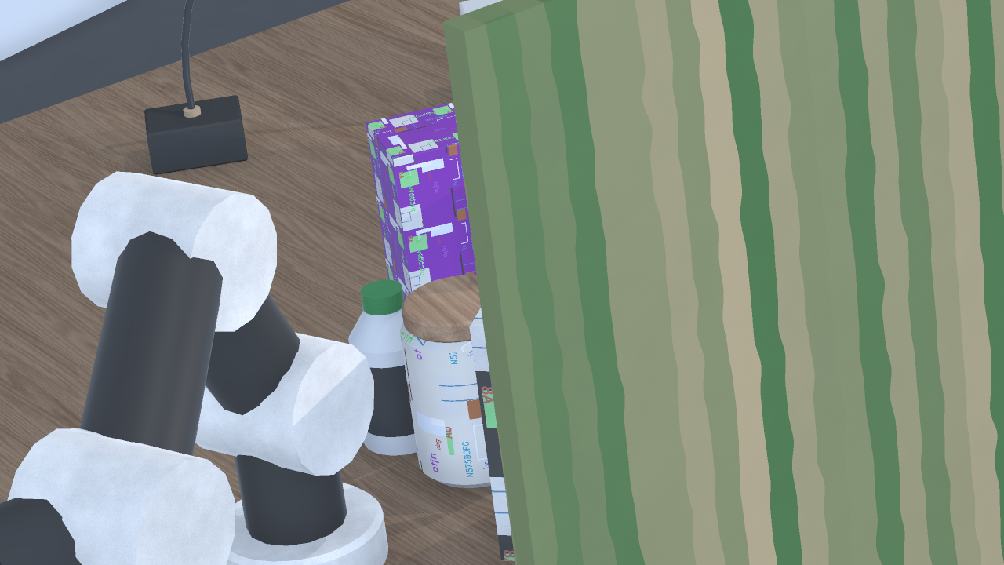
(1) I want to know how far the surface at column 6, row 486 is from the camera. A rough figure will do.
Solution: 2.7 m.
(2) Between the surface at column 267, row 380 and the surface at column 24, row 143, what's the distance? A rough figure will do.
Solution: 0.9 m.
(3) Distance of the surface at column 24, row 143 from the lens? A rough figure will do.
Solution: 3.3 m.
